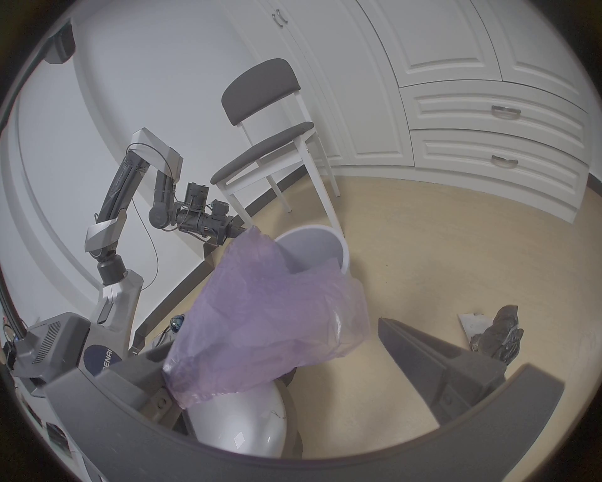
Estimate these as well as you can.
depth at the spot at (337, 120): 767 millimetres.
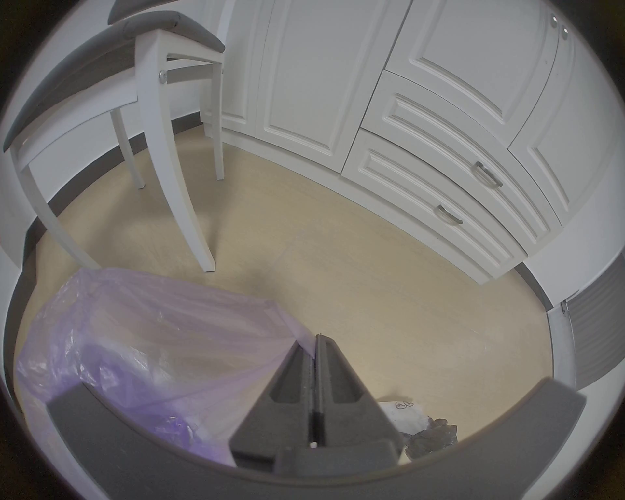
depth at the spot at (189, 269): 343 millimetres.
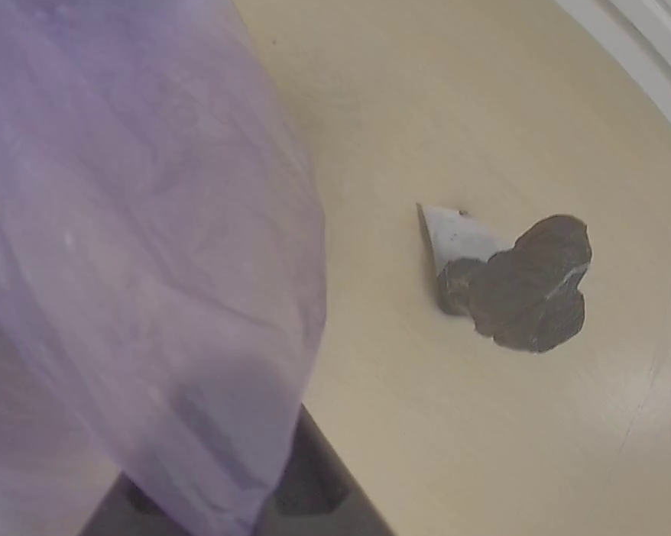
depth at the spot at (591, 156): 563 millimetres.
